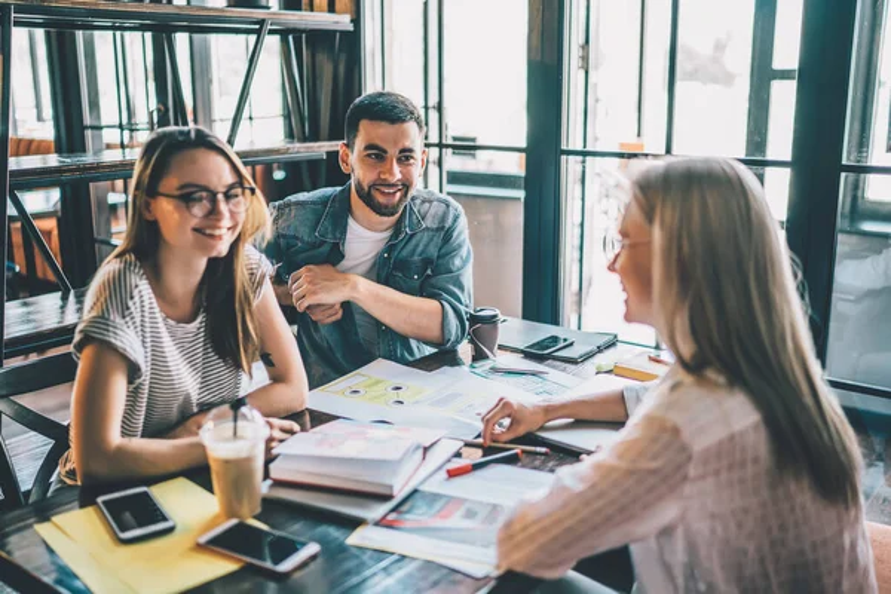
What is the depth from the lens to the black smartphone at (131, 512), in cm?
112.5
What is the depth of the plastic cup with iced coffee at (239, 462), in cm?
112.8
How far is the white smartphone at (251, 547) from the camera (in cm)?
105.3
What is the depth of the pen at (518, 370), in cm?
174.7
